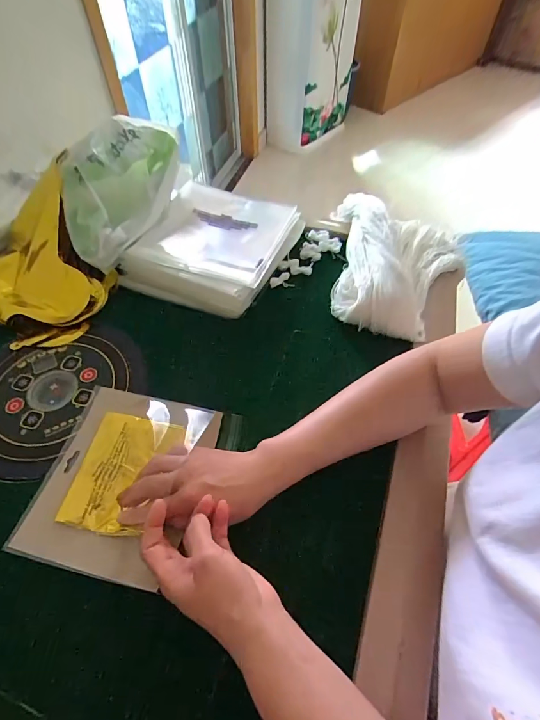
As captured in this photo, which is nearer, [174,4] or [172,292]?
[172,292]

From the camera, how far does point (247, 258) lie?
22.30 inches

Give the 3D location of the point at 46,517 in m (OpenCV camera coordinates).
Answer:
(-0.232, 0.164, 0.351)

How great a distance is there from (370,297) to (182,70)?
85.69 inches

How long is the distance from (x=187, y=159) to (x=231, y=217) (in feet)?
6.20

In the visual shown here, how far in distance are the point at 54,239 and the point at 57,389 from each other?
23.7 centimetres

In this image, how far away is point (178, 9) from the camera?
6.455 ft

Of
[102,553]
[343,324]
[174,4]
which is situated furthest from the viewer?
[174,4]

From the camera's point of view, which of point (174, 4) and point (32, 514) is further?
point (174, 4)

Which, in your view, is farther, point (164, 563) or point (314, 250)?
point (314, 250)

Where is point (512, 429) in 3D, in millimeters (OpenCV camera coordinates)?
(196, 58, 296)

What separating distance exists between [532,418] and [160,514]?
0.31 metres

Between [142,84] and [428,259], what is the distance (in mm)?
1604

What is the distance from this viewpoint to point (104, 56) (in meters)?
1.21

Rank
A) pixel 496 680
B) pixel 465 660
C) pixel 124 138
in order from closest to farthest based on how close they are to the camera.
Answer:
1. pixel 496 680
2. pixel 465 660
3. pixel 124 138

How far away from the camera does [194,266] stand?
540 millimetres

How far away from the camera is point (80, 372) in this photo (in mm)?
475

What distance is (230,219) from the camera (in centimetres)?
63.5

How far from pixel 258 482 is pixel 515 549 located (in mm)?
202

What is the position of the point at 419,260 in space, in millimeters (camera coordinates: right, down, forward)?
(227, -148, 581)

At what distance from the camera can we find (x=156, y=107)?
5.677 ft

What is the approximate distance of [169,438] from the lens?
401 mm

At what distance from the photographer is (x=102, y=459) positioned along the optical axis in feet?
1.26
